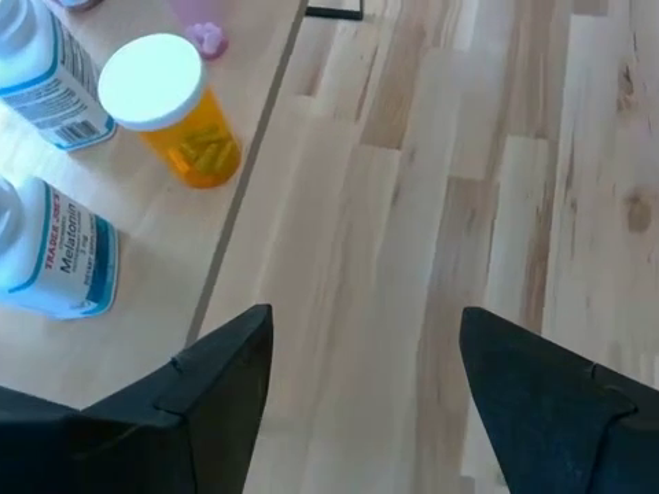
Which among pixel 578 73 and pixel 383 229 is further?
pixel 578 73

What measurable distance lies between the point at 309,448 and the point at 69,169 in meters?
0.249

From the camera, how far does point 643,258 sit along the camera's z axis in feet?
1.129

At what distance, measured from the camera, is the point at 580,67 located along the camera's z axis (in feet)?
1.336

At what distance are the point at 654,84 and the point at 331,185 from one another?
303 millimetres

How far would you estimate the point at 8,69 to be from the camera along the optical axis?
0.207 metres

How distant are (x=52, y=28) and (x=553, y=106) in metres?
0.383

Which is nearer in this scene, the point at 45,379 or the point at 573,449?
the point at 573,449

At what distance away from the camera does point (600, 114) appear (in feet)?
1.277

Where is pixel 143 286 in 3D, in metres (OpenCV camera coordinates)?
(-0.095, 0.020, 0.227)

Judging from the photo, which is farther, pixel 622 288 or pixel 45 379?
pixel 622 288

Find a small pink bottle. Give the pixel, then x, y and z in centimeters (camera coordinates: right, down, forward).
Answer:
(205, 32), at (-7.4, -12.8, 26.6)

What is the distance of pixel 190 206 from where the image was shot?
240mm

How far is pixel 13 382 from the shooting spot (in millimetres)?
218

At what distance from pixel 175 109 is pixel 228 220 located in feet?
0.235

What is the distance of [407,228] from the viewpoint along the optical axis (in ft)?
1.242

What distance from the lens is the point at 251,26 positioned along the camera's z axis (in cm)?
27.7

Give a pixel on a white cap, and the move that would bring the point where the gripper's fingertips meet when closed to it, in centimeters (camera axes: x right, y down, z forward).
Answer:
(177, 107), offset (-7.3, -7.6, 7.1)

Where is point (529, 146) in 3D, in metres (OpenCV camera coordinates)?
(0.176, -0.089, 0.388)
